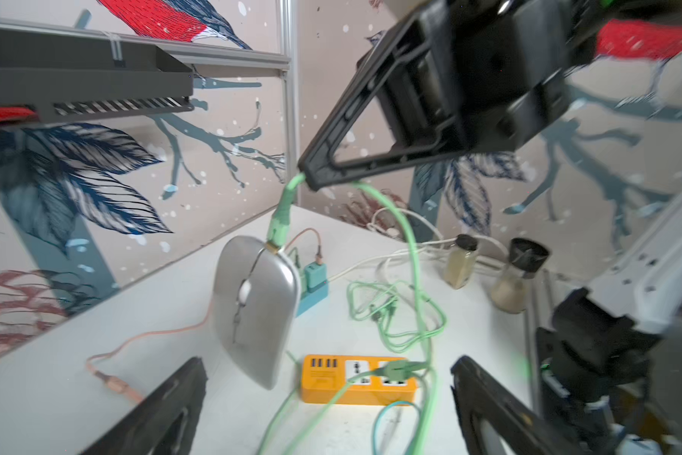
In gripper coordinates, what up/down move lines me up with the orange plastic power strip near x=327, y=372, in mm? down by 252 mm
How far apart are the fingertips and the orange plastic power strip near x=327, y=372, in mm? 305 mm
